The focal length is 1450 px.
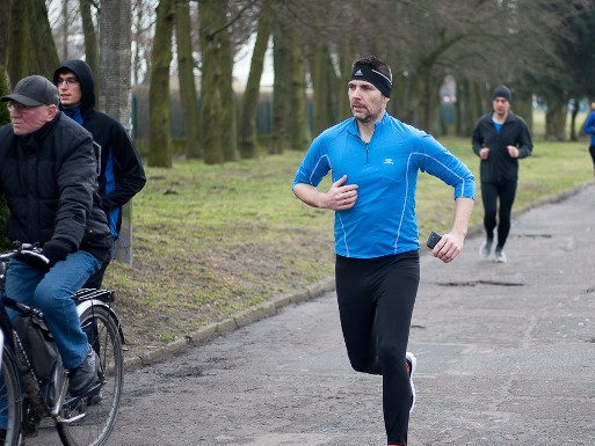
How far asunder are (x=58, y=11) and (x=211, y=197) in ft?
98.3

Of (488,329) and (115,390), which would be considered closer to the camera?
(115,390)

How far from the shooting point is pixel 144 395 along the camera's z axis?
9.10m

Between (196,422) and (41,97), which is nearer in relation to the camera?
(41,97)

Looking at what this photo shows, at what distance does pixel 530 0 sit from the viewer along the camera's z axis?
52.0m

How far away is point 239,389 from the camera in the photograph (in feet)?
30.3

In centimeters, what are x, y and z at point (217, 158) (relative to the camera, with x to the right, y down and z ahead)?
(-208, -169, 3806)

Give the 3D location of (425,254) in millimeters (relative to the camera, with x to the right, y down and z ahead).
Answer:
(1600, 392, 18156)

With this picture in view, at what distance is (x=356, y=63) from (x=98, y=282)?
227 cm

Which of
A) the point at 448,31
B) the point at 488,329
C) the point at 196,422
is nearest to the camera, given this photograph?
the point at 196,422

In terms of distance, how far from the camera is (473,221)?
22.0 metres

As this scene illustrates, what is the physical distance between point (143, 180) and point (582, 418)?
2.97 m

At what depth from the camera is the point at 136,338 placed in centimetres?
1104

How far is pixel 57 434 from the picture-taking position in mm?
7910

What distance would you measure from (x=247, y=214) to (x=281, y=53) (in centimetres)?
2302

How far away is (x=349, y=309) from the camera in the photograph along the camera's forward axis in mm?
6824

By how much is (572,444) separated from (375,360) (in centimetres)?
124

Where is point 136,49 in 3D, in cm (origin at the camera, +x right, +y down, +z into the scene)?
(-706, -763, 6434)

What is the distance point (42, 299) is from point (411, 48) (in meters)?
40.4

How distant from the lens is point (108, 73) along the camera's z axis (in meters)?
13.8

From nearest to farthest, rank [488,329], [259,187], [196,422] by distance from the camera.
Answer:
[196,422]
[488,329]
[259,187]

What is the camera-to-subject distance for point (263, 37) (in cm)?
4019

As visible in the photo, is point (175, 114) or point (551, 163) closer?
point (551, 163)
